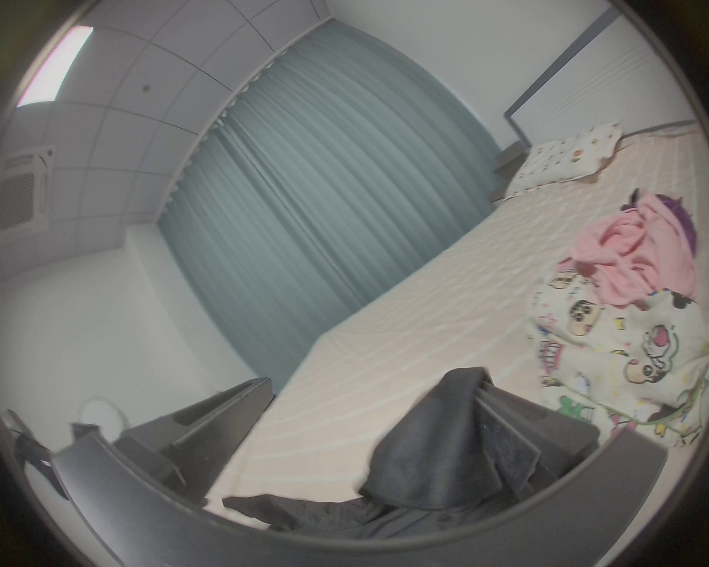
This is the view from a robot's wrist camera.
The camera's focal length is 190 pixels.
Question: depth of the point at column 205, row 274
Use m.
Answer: 1.847 meters

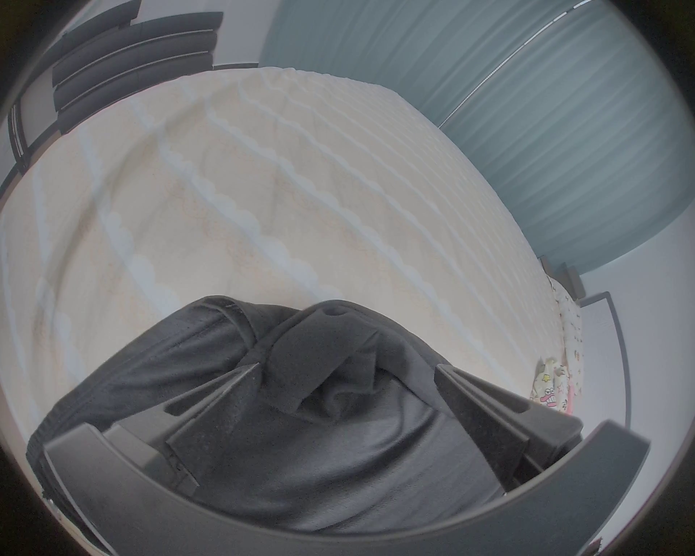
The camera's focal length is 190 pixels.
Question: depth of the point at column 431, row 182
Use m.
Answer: 0.320 meters

